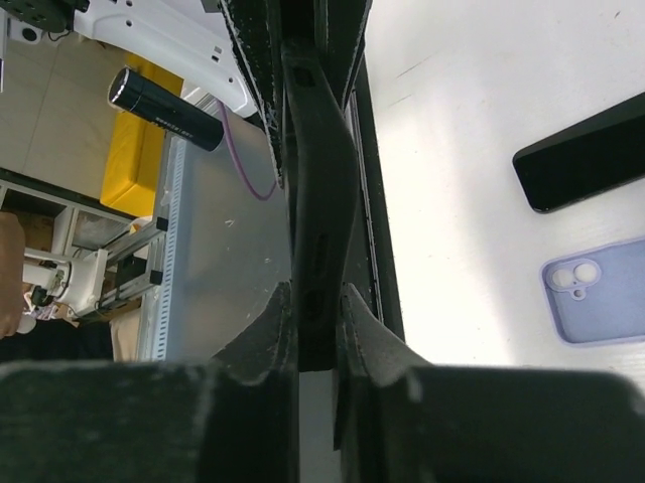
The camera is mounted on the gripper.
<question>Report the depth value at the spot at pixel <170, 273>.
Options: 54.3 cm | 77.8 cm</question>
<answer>77.8 cm</answer>
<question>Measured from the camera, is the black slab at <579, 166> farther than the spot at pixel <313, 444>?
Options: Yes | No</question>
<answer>No</answer>
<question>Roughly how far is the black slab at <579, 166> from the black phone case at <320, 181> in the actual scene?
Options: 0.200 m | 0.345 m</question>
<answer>0.345 m</answer>
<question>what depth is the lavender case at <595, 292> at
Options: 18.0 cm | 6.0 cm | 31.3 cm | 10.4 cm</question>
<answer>31.3 cm</answer>
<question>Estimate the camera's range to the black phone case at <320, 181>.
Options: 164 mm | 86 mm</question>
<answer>86 mm</answer>
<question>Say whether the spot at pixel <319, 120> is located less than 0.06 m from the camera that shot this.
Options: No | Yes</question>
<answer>No</answer>
